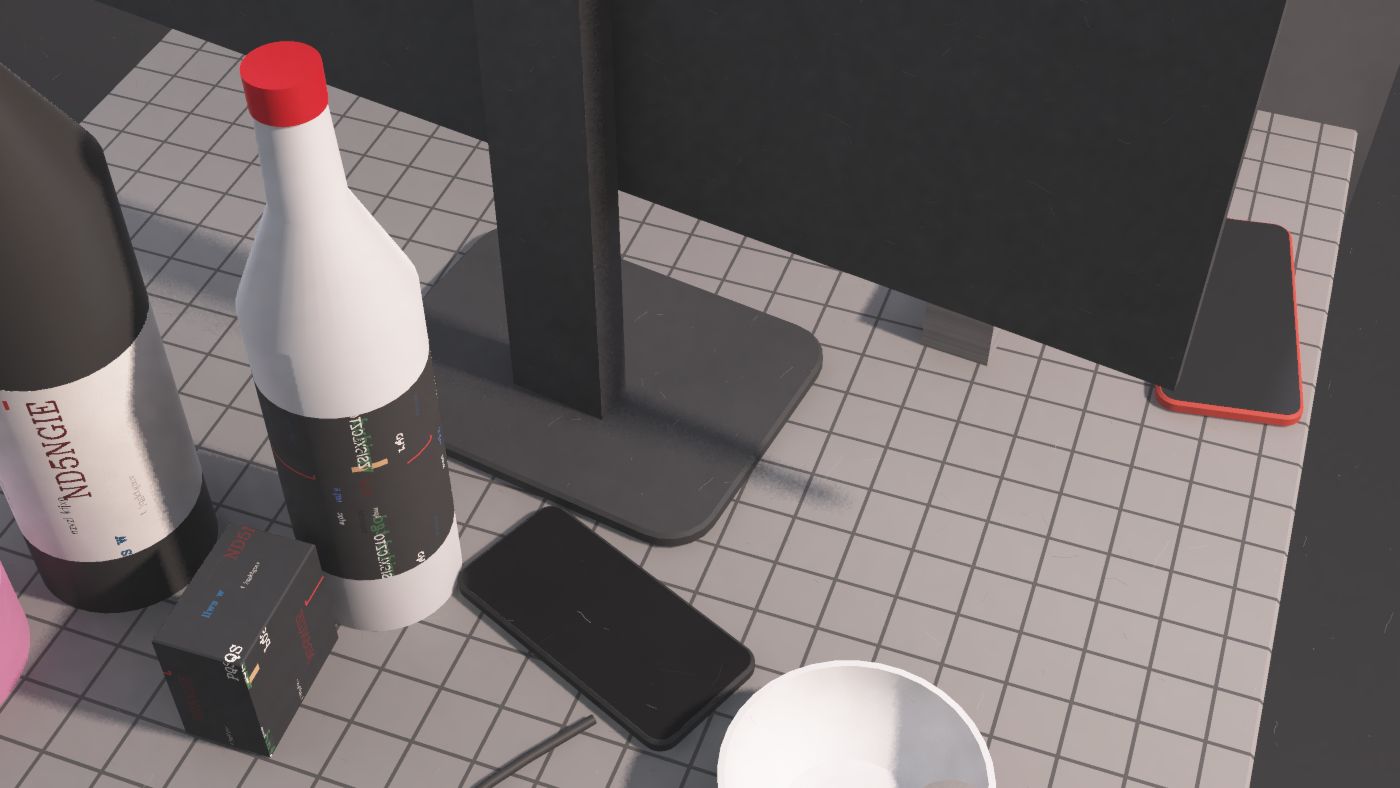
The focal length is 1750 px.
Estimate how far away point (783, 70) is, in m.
0.738
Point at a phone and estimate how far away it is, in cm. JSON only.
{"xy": [607, 627], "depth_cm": 83.0}
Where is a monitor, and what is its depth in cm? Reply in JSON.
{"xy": [802, 150], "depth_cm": 76.2}
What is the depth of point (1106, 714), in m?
0.807
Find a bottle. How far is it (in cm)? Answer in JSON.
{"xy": [342, 363], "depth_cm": 70.8}
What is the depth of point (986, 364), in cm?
96.1
